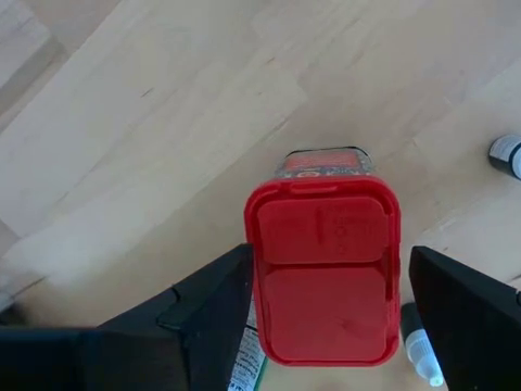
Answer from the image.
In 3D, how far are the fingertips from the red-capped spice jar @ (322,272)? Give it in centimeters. 0.5cm from the fingertips.
